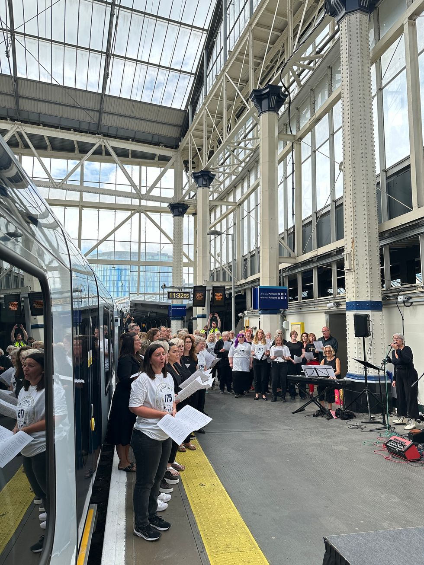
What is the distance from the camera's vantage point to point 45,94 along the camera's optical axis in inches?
1097

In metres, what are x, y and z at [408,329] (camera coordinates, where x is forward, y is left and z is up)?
(9.10, -4.46, -1.06)

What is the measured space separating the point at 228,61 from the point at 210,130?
8456mm

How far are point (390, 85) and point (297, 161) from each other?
5635 millimetres

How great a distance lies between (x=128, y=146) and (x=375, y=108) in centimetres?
2307

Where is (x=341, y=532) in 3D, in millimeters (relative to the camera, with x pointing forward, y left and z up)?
(3803, -1223, -2368)

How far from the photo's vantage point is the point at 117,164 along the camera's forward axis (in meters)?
34.0

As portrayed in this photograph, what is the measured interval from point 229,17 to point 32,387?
24.3 meters

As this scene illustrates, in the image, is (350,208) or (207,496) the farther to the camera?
(350,208)

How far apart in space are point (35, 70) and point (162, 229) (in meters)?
14.1

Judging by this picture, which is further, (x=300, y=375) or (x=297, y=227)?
(x=297, y=227)

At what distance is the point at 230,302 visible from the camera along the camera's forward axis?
85.8 ft

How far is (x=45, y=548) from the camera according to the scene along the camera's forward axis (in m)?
1.90

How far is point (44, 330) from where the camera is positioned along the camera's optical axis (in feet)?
6.93

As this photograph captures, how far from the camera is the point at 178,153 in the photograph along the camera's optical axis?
1261 inches

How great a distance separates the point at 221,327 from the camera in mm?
27453

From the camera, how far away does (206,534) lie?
3758mm

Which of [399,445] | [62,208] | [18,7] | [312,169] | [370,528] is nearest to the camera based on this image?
[370,528]

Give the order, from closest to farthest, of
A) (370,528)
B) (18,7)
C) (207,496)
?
(370,528)
(207,496)
(18,7)

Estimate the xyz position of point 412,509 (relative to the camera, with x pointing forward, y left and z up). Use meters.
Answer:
(4.33, -2.16, -2.45)

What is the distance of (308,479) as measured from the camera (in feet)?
16.8

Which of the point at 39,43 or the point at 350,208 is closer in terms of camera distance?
the point at 350,208

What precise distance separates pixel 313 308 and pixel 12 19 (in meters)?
24.4
